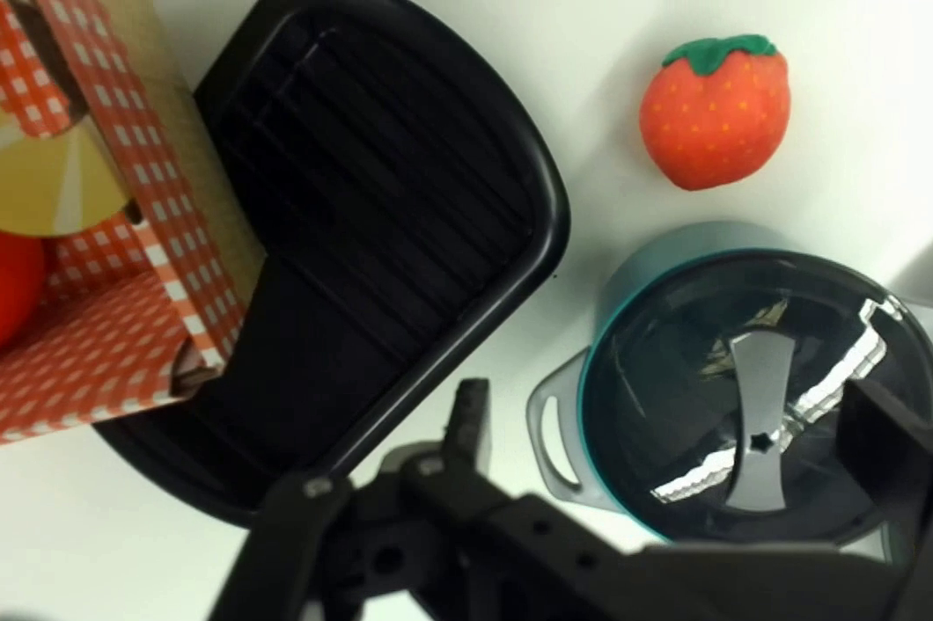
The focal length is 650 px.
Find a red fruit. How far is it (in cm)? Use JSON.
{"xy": [715, 108], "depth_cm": 21.7}
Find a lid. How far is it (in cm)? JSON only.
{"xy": [730, 350], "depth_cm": 20.3}
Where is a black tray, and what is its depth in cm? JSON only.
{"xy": [390, 168], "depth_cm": 27.9}
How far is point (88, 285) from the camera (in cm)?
27.9
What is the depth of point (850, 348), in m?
0.198
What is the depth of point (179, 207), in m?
0.194
